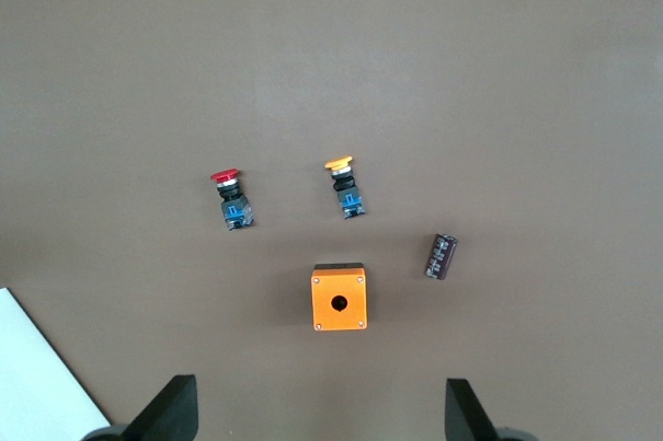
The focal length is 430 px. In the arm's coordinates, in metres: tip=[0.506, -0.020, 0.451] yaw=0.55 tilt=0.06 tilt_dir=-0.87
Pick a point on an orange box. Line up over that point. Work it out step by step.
Orange box: pixel (340, 304)
Spot straight below the gripper: (339, 222)
Gap right in the image ≈ -0.001 m
Gap up in the image ≈ -0.106 m
Image right, in the arm's axes = (cos(yaw), sin(yaw)) = (cos(0.55), sin(0.55)) = (0.853, 0.523)
Image up, in the arm's axes = (-sin(yaw), cos(yaw)) = (-0.523, 0.853)
Move = gap right * image right + gap up * image up = -0.001 * (0.853, 0.523) + (-0.106) * (-0.523, 0.853) = (0.055, -0.091) m
Target = tip + move = (0.506, -0.020) + (0.055, -0.091) = (0.561, -0.111) m
Distance to move = sqrt(0.055^2 + (-0.091)^2) = 0.106 m
Lined up to begin with (within 0.02 m)? 0.106 >= 0.02, so no
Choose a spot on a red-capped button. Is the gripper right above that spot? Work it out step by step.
Red-capped button: pixel (227, 175)
Spot straight below the gripper: (339, 222)
Gap right in the image ≈ -0.148 m
Gap up in the image ≈ 0.071 m
Image right, in the arm's axes = (cos(yaw), sin(yaw)) = (cos(0.55), sin(0.55)) = (0.853, 0.523)
Image up, in the arm's axes = (-sin(yaw), cos(yaw)) = (-0.523, 0.853)
Move = gap right * image right + gap up * image up = -0.148 * (0.853, 0.523) + 0.071 * (-0.523, 0.853) = (-0.163, -0.017) m
Target = tip + move = (0.506, -0.020) + (-0.163, -0.017) = (0.343, -0.037) m
Distance to move = sqrt((-0.163)^2 + (-0.017)^2) = 0.164 m
Lined up (within 0.02 m)? 0.164 >= 0.02, so no
